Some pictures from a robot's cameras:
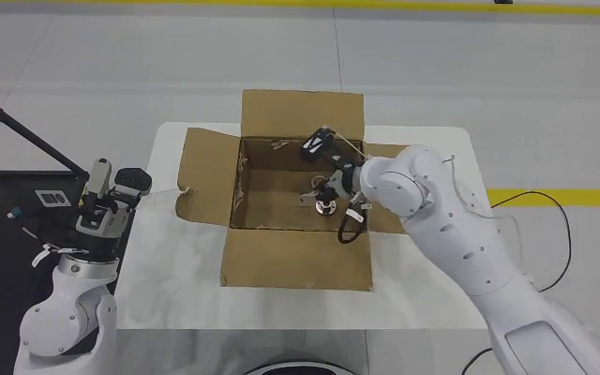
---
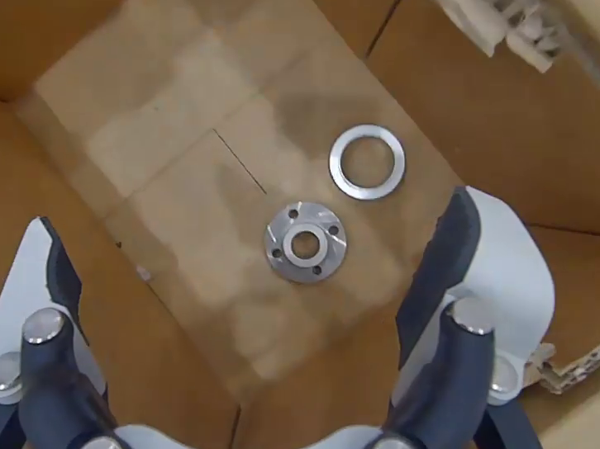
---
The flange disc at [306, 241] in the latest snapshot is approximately 5.7 cm in width.
